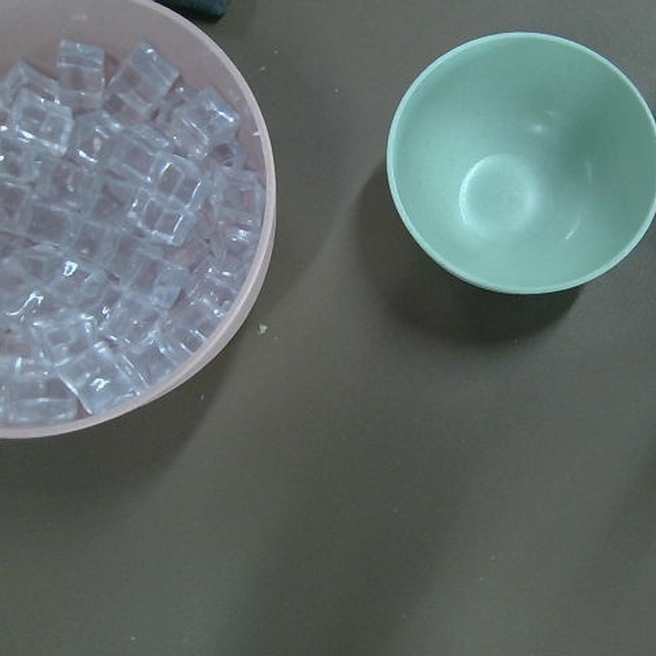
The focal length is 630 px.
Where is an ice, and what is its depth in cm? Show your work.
Pixel: (78, 60)
Endpoints: (80, 43), (80, 108)
Apparent span = 108 - 43 = 65 px
True span ≈ 3.1 cm
Distance from the camera = focal length * true span / apparent span = 630 * 3.1 / 65 = 30.0 cm
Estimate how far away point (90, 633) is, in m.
0.324
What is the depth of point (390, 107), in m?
0.374
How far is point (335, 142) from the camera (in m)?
0.370
